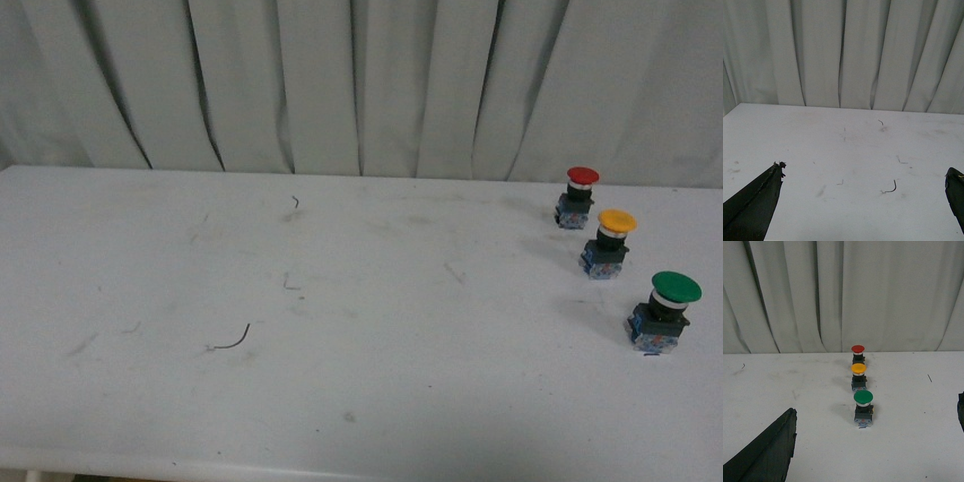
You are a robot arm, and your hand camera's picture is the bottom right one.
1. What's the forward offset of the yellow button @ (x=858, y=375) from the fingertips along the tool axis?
To be level with the yellow button @ (x=858, y=375), the gripper must still advance 33.1 cm.
